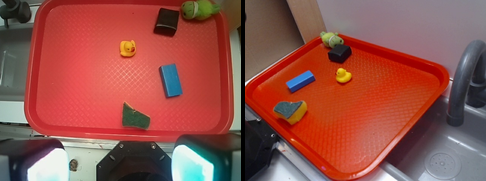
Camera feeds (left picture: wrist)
**Find the depth of the black block at pixel column 166, row 21. In millimeters, please. Roughly is fine.**
~267 millimeters

**In the real world, how wide is the black block at pixel column 166, row 21? In millimeters, please. Roughly is fine.**
~40 millimeters

**What depth would a depth sensor at the camera report for the blue block at pixel column 170, row 80? In millimeters, please. Roughly is fine.**
~265 millimeters

